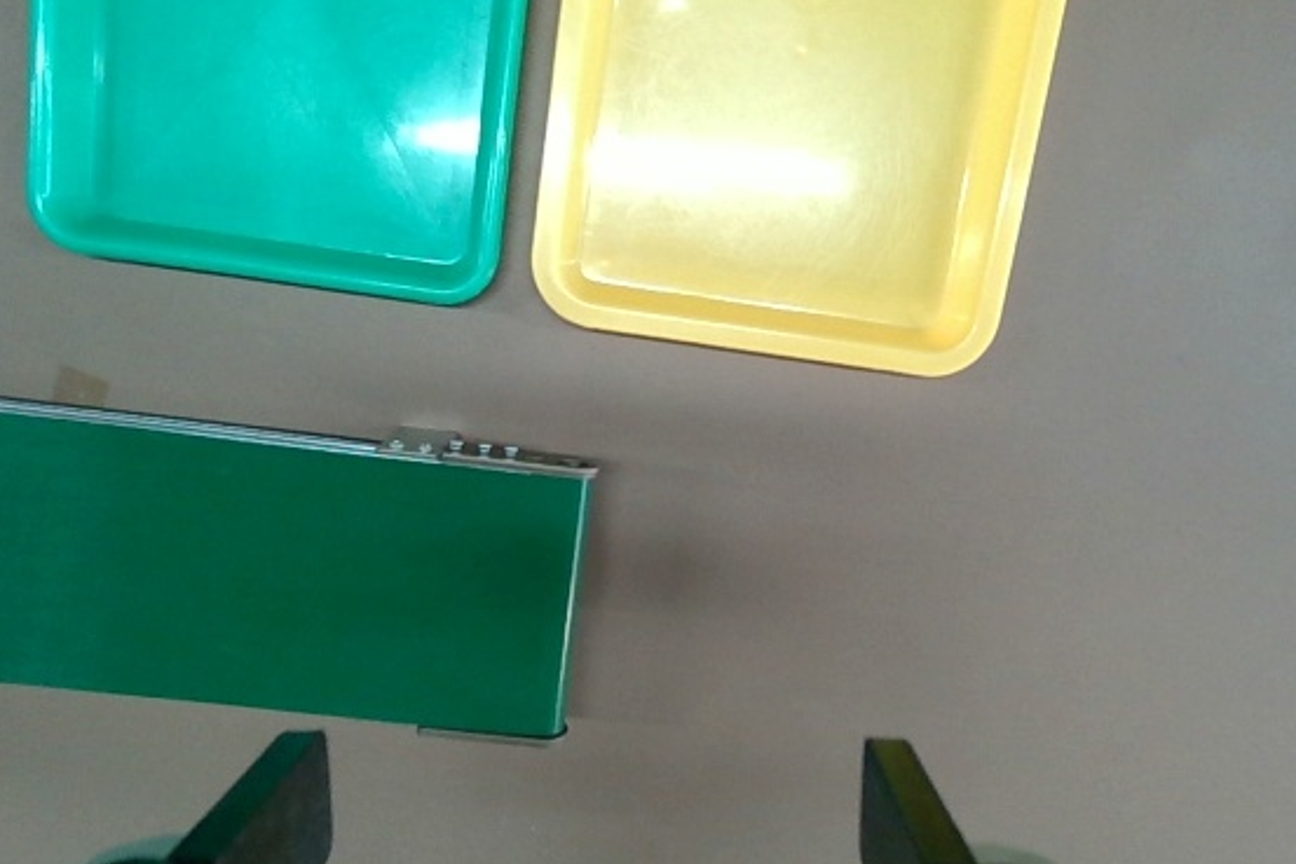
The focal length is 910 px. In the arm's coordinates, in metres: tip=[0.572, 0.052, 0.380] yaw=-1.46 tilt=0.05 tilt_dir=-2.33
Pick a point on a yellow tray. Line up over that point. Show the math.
Yellow tray: pixel (807, 50)
Where the gripper would land: (619, 431)
Offset right in the picture ≈ 0.109 m
Offset up in the picture ≈ 0.215 m
Picture right, in the arm's axes = (cos(yaw), sin(yaw)) = (cos(-1.46), sin(-1.46)) = (0.111, -0.994)
Picture up, in the arm's axes = (-sin(yaw), cos(yaw)) = (0.994, 0.111)
Move = offset right · picture right + offset up · picture up = 0.109 · (0.111, -0.994) + 0.215 · (0.994, 0.111) = (0.226, -0.084) m
New position = tip + move = (0.572, 0.052) + (0.226, -0.084) = (0.798, -0.032) m
Length of the move = √(0.226² + (-0.084)²) = 0.241 m
Lined up to begin with (within 0.02 m)? 0.241 ≥ 0.02, so no
